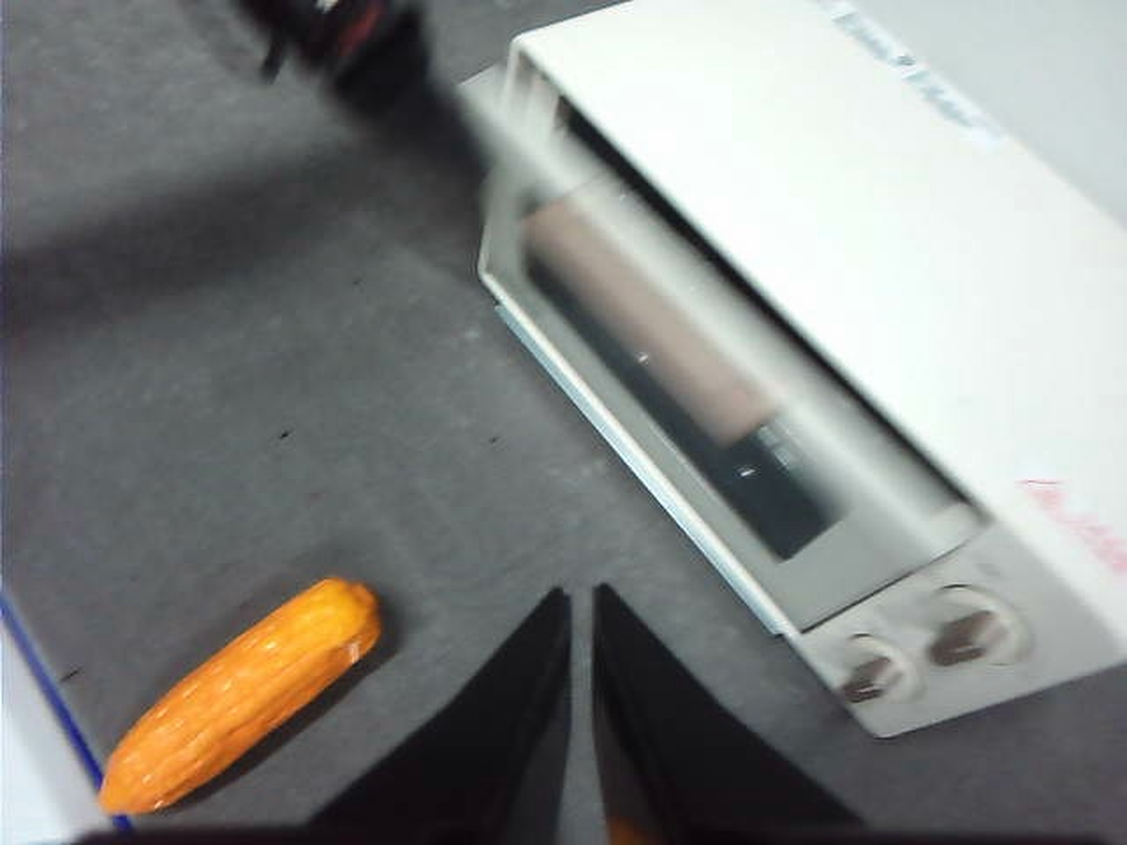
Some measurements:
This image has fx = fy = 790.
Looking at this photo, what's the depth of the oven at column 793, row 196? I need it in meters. 0.355 m
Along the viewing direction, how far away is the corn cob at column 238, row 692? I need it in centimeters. 34.7 cm
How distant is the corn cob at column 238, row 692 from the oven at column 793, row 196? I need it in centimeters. 32.7 cm
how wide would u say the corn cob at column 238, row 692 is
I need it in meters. 0.043 m
